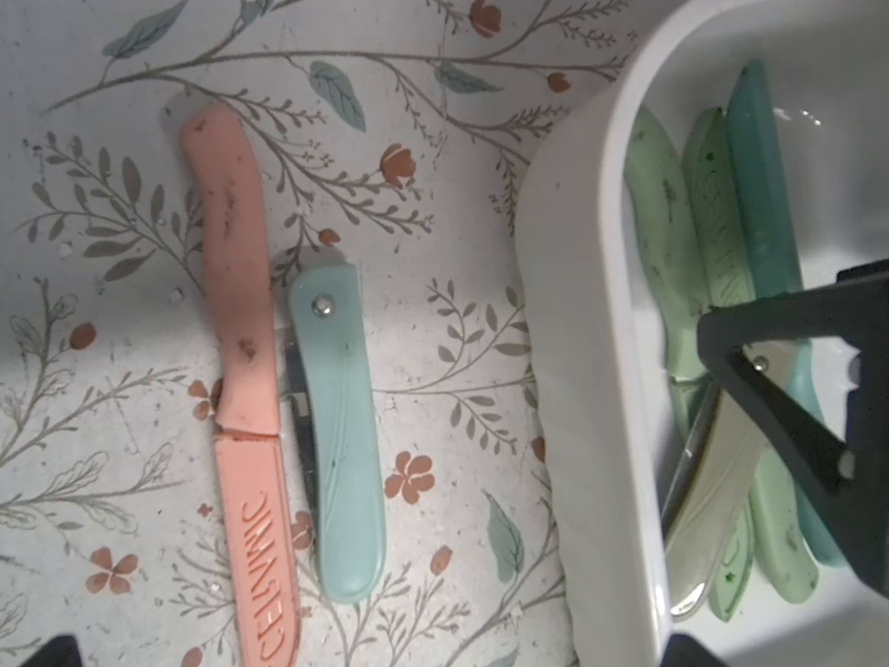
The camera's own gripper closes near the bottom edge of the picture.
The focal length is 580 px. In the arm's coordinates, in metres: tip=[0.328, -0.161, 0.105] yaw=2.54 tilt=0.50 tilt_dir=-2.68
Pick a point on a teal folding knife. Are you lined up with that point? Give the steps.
Teal folding knife: at (338, 444)
Where the gripper would land: (297, 500)
Gap right in the image ≈ 0.012 m
Gap up in the image ≈ 0.017 m
Image right, in the arm's axes = (cos(yaw), sin(yaw)) = (cos(2.54), sin(2.54)) = (-0.824, 0.566)
Image up, in the arm's axes = (-sin(yaw), cos(yaw)) = (-0.566, -0.824)
Move = gap right × image right + gap up × image up = 0.012 × (-0.824, 0.566) + 0.017 × (-0.566, -0.824) = (-0.020, -0.007) m
New position = tip + move = (0.328, -0.161) + (-0.020, -0.007) = (0.308, -0.168) m
Distance to move = √((-0.020)² + (-0.007)²) = 0.021 m
Lined up (within 0.02 m)? 0.021 ≥ 0.02, so no
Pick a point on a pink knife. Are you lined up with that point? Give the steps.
Pink knife: at (245, 400)
Where the gripper would land: (297, 500)
Gap right in the image ≈ -0.015 m
Gap up in the image ≈ 0.029 m
Image right, in the arm's axes = (cos(yaw), sin(yaw)) = (cos(2.54), sin(2.54)) = (-0.824, 0.566)
Image up, in the arm's axes = (-sin(yaw), cos(yaw)) = (-0.566, -0.824)
Move = gap right × image right + gap up × image up = -0.015 × (-0.824, 0.566) + 0.029 × (-0.566, -0.824) = (-0.004, -0.032) m
New position = tip + move = (0.328, -0.161) + (-0.004, -0.032) = (0.324, -0.193) m
Distance to move = √((-0.004)² + (-0.032)²) = 0.032 m
Lined up (within 0.02 m)? 0.032 ≥ 0.02, so no
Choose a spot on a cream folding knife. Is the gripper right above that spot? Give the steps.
Cream folding knife: at (718, 480)
Where the gripper would land: (297, 500)
Gap right in the image ≈ 0.148 m
Gap up in the image ≈ -0.003 m
Image right, in the arm's axes = (cos(yaw), sin(yaw)) = (cos(2.54), sin(2.54)) = (-0.824, 0.566)
Image up, in the arm's axes = (-sin(yaw), cos(yaw)) = (-0.566, -0.824)
Move = gap right × image right + gap up × image up = 0.148 × (-0.824, 0.566) + (-0.003) × (-0.566, -0.824) = (-0.120, 0.086) m
New position = tip + move = (0.328, -0.161) + (-0.120, 0.086) = (0.208, -0.075) m
Distance to move = √((-0.120)² + 0.086²) = 0.148 m
Lined up (within 0.02 m)? 0.148 ≥ 0.02, so no
